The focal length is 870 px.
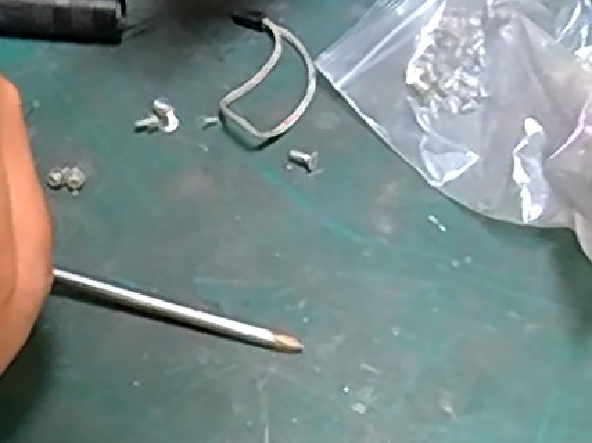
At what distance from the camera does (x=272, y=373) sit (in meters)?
0.28

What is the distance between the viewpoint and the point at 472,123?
1.082ft

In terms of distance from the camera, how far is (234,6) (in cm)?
35.7

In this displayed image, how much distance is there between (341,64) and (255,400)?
0.437 ft

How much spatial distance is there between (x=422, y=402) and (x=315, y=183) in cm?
8.9

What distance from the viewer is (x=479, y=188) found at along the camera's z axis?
313 millimetres

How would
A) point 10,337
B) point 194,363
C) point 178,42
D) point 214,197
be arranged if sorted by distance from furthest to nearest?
1. point 178,42
2. point 214,197
3. point 194,363
4. point 10,337

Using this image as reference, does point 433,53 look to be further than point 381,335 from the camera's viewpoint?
Yes

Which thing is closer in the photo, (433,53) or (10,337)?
(10,337)

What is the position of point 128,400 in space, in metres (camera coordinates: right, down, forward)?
(-0.053, 0.057, 0.276)

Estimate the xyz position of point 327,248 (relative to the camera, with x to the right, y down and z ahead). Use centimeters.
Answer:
(1.1, 0.9, 30.6)

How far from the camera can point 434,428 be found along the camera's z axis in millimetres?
277

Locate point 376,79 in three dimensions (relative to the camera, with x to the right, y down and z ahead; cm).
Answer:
(3.1, -5.5, 33.0)

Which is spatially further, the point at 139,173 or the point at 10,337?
the point at 139,173

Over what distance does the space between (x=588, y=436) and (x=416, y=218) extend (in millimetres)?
94

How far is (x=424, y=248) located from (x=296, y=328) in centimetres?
5.5

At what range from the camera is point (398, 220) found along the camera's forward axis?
313 millimetres

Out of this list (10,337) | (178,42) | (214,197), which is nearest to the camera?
(10,337)

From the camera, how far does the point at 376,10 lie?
1.082 ft

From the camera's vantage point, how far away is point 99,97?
33.4cm

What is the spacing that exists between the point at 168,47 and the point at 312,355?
0.465 ft

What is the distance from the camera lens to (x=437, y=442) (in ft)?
0.90

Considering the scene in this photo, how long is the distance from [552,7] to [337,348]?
17.1 centimetres
